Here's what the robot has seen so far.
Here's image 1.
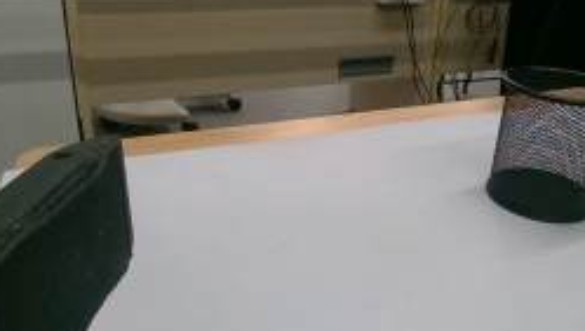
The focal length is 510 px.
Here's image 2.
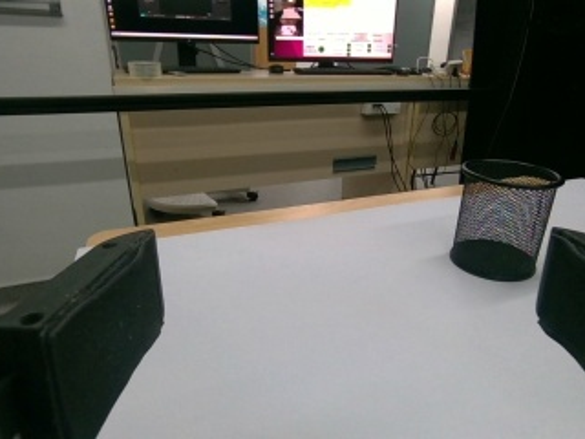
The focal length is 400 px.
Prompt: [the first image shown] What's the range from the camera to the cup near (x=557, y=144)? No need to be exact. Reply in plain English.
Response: 35 centimeters from the camera.

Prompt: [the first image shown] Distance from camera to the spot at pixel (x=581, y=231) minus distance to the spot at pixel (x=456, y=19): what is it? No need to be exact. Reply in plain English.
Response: Something like -138 centimeters.

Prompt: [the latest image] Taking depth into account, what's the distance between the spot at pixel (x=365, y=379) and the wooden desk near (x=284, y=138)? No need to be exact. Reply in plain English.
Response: approx 139 centimeters

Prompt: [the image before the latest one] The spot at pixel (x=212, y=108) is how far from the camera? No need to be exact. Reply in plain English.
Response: Roughly 231 centimeters from the viewpoint.

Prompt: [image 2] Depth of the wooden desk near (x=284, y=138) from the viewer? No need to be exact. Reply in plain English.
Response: The camera is 158 centimeters from the wooden desk near (x=284, y=138).

